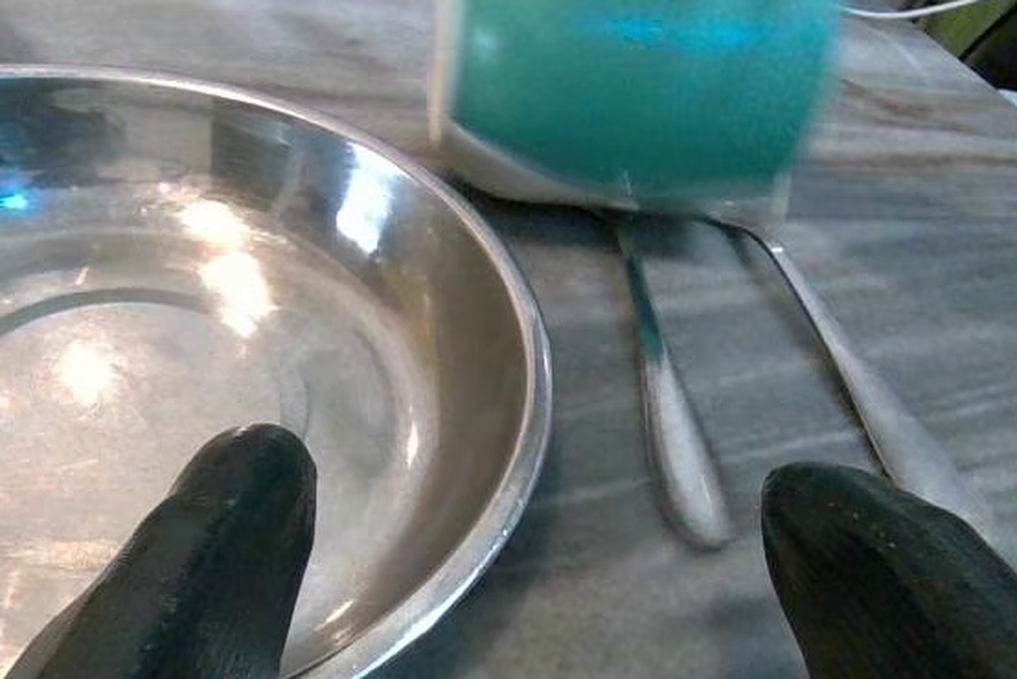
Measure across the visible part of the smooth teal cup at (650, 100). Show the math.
True span ≈ 10.3 cm
Endpoints: (431, 100), (819, 100)
Span in the image = 819 - 431 = 388 px
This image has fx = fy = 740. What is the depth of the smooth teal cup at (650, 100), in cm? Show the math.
Depth = focal length · true span / span in the image = 740 · 10.3 / 388 = 19.6 cm
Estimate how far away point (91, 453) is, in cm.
14.6
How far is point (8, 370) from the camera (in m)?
0.152
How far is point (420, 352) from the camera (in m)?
0.174
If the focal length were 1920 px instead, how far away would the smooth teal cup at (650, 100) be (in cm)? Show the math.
Depth = focal length · true span / span in the image = 1920 · 10.3 / 388 = 51.0 cm
